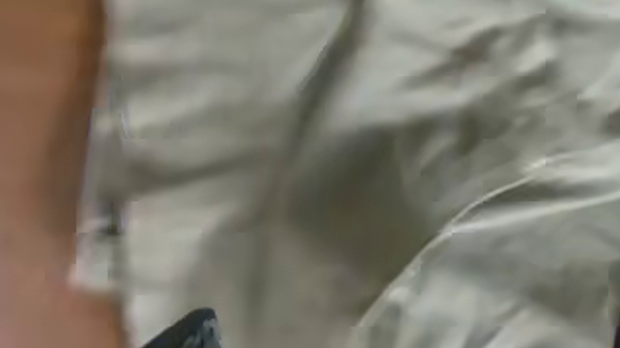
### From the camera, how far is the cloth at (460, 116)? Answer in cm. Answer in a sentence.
From the viewpoint of this photo, the cloth at (460, 116) is 22.9 centimetres away.

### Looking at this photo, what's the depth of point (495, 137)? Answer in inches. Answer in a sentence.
Point (495, 137) is at a depth of 9.2 inches.

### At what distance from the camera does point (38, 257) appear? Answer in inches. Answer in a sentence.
Point (38, 257) lies at roughly 8.9 inches from the camera.

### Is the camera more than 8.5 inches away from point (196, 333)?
no

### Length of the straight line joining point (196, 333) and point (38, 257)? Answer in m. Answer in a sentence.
Going straight from point (196, 333) to point (38, 257) covers 0.152 metres.

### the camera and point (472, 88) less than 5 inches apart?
no

